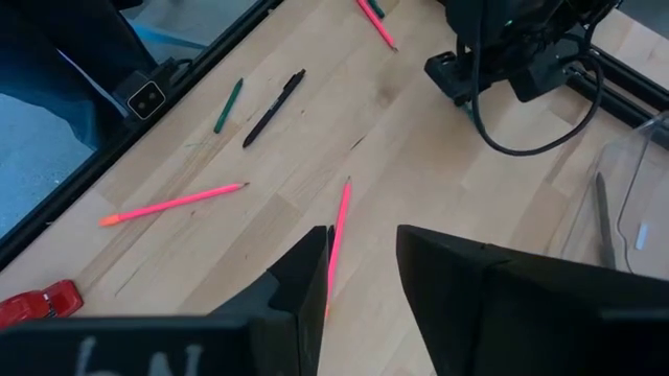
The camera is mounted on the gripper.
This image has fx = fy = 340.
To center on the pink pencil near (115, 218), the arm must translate left.
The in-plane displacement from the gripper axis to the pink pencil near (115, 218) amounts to 28.2 centimetres to the left and 12.7 centimetres down.
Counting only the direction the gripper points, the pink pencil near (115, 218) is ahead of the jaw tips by 27.8 centimetres.
